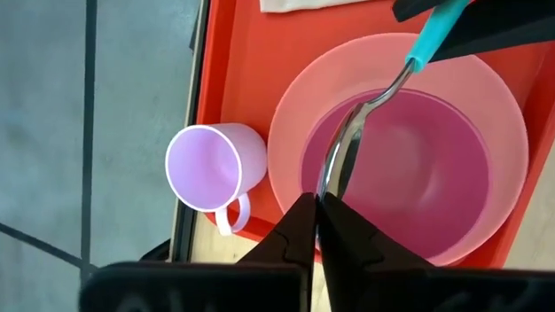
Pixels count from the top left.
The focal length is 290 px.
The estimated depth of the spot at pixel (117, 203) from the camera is 158.2 centimeters.
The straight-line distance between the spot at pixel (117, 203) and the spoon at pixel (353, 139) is 175.0 centimeters.
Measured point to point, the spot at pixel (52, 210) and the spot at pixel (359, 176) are 211.9 centimeters apart.
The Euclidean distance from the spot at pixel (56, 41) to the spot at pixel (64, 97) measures 31.2 centimeters.
